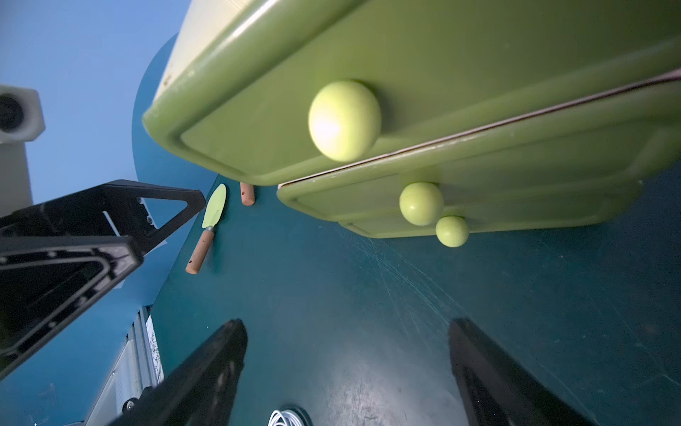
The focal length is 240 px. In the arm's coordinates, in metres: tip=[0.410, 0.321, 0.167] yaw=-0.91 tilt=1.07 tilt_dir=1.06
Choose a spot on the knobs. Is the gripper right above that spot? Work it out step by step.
Knobs: pixel (419, 203)
Where the gripper would land: (442, 337)
Error right in the image ~ 0.032 m, ignoring height (the point only appears left of the landing spot because of the viewpoint)
Error up in the image ~ 0.057 m
Image right, in the arm's axes = (cos(yaw), sin(yaw)) = (cos(-0.91), sin(-0.91)) = (0.614, -0.790)
Image up, in the arm's axes = (-sin(yaw), cos(yaw)) = (0.790, 0.614)
Move = error right * image right + error up * image up = 0.032 * (0.614, -0.790) + 0.057 * (0.790, 0.614) = (0.065, 0.010) m
Goal = tip + move = (0.410, 0.321) + (0.065, 0.010) = (0.475, 0.331) m
Length of the move = sqrt(0.065**2 + 0.010**2) = 0.066 m
Lined up (within 0.02 m)? 0.066 >= 0.02, so no
